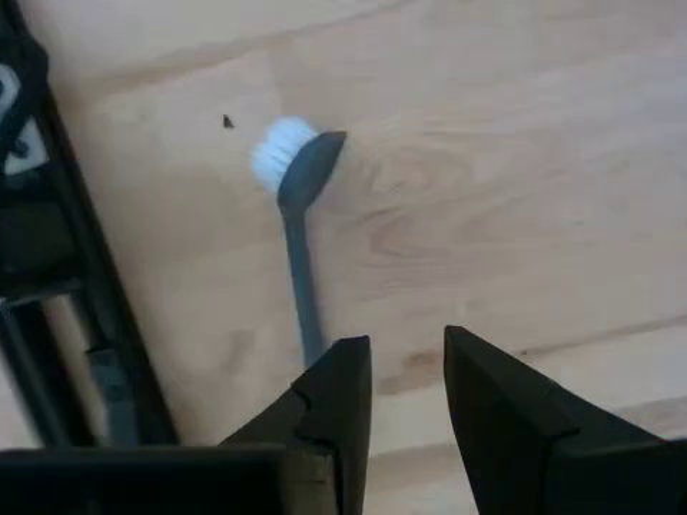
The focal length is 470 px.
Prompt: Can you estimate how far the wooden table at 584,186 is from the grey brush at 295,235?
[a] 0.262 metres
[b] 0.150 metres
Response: b

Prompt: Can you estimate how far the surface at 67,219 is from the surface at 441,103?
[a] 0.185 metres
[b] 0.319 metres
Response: a

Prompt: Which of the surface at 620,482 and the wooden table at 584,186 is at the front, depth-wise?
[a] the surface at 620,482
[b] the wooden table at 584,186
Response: a

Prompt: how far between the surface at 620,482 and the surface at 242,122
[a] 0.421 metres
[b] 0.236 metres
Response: b

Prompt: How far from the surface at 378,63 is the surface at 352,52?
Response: 0.014 metres.

